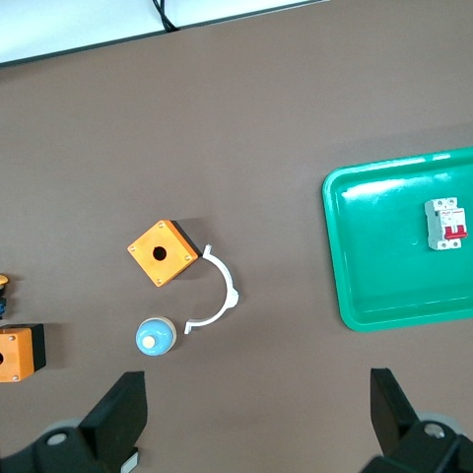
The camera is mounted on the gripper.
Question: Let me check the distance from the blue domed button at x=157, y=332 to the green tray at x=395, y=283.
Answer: About 398 mm.

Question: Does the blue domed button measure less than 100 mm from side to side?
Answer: yes

